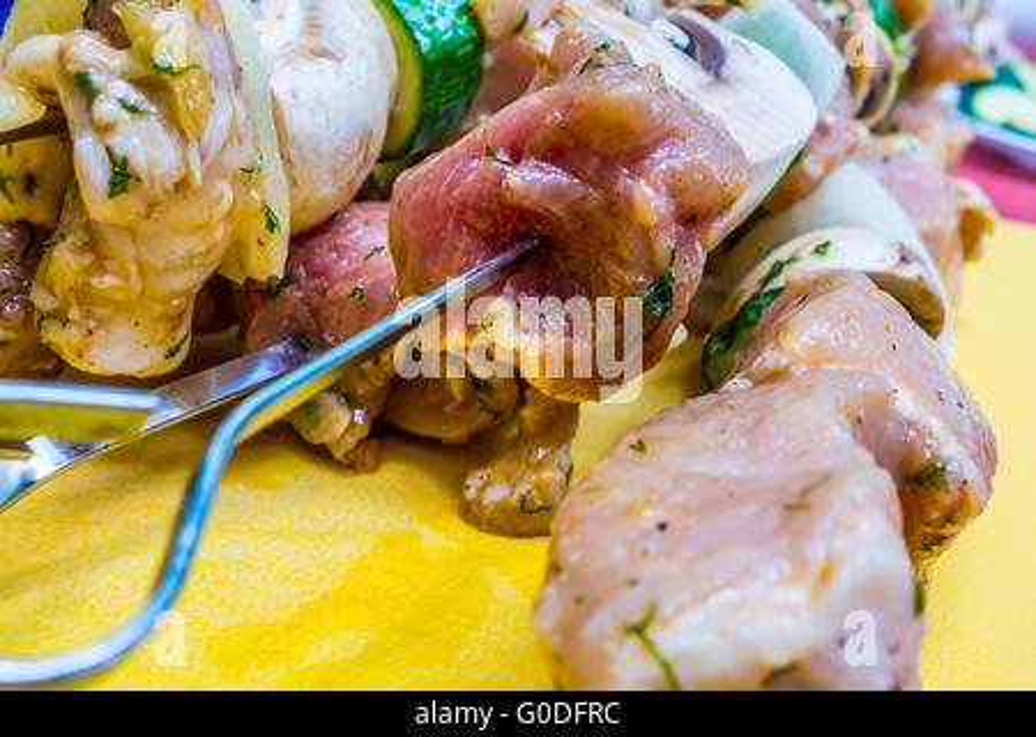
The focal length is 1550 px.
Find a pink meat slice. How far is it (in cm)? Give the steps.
Position in the image: (576, 201)
Opposite edges: (392, 247), (742, 155)
Span in the image = √((742 - 392)² + (247 - 155)²) = 362 px
True span ≈ 4.5 cm
Depth = focal length × true span / span in the image = 1550 × 4.5 / 362 = 19.3 cm
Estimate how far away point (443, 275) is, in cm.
20.0
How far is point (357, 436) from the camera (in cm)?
22.2
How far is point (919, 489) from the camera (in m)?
0.19
